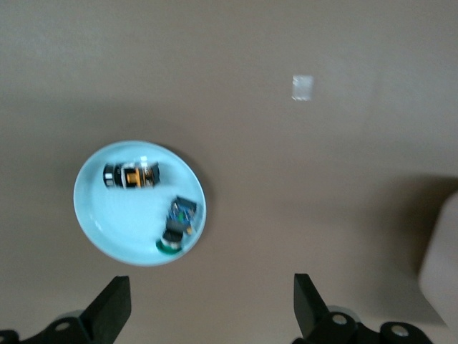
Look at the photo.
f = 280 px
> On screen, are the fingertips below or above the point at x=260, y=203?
below
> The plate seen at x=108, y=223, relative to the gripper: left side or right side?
left
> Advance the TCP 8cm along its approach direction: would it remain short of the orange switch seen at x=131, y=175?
yes
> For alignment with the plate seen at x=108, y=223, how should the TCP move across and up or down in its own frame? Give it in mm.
left by 173mm / down by 31mm
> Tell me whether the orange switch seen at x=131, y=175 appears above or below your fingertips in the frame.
above
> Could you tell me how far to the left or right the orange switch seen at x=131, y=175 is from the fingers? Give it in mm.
left by 120mm
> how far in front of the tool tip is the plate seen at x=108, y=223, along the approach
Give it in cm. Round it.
25cm
